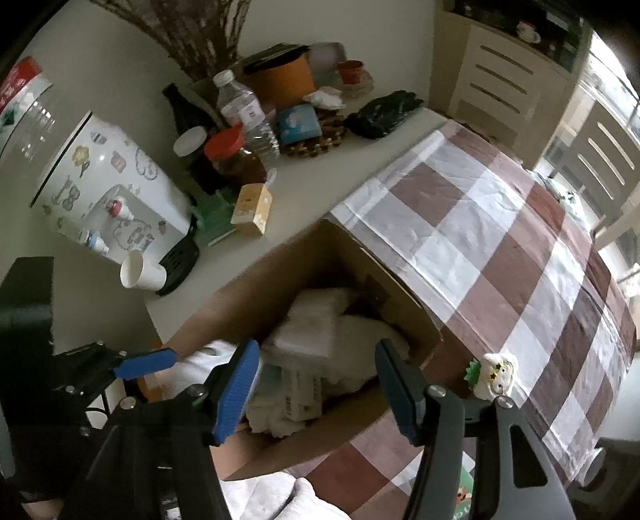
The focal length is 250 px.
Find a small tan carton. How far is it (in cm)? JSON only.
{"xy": [252, 210], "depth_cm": 37.2}
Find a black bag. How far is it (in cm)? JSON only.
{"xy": [384, 112], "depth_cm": 41.8}
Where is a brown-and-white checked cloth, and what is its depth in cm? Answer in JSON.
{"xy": [500, 256], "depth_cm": 31.3}
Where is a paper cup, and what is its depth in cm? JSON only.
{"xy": [140, 274], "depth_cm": 33.3}
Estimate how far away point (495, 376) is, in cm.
23.7
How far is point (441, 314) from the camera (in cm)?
31.0
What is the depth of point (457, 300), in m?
0.31
